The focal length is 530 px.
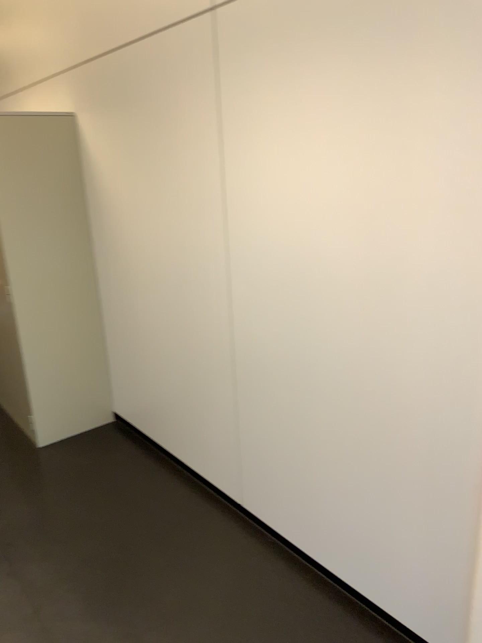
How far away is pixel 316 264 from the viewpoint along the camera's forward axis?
70.2 inches

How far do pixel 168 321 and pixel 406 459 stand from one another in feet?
4.67

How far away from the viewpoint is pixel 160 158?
7.93 ft

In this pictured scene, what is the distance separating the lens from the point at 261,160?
189 cm

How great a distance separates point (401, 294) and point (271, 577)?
131 cm

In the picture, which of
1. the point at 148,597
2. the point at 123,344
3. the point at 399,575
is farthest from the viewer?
the point at 123,344

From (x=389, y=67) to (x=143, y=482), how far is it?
7.48 feet

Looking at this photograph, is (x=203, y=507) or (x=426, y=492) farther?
(x=203, y=507)

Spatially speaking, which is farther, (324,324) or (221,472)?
(221,472)

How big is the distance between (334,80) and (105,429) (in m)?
2.63

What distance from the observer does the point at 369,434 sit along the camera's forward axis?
1.76 metres

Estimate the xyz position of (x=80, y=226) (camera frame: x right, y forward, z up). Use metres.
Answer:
(-0.95, 3.16, 0.52)

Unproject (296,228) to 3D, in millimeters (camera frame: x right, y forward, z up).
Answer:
(192, 1822, 293)

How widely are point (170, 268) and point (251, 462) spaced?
3.20 ft

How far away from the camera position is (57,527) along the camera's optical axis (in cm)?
249

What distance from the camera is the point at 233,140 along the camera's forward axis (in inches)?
78.1

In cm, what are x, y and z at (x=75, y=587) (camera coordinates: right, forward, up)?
(-66, 213, -109)

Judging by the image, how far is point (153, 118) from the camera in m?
2.40

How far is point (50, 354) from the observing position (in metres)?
3.18

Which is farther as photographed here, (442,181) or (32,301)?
(32,301)

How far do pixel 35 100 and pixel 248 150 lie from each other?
7.02 ft

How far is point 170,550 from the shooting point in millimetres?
2311

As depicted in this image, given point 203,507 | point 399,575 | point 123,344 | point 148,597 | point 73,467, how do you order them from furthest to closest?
point 123,344 → point 73,467 → point 203,507 → point 148,597 → point 399,575
